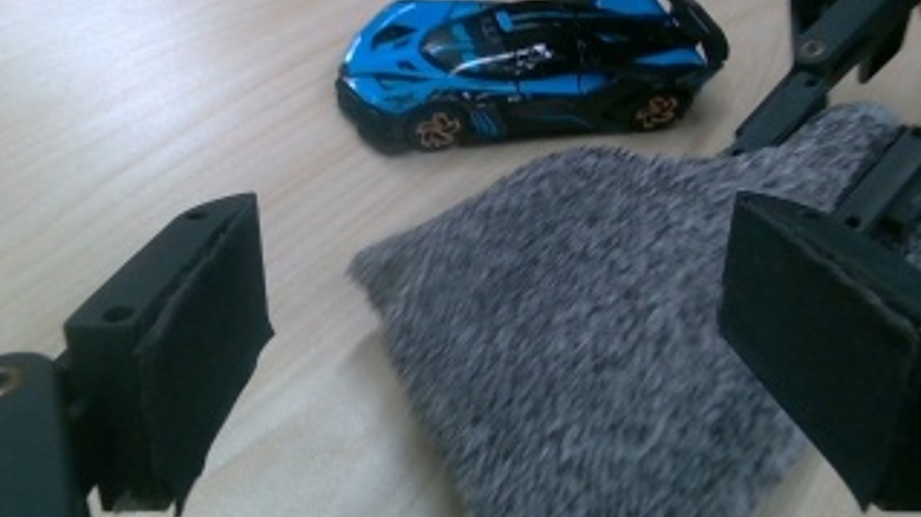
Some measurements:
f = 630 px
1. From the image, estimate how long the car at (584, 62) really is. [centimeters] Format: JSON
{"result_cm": 15}
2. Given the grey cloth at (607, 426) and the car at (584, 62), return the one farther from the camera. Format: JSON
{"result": "car"}
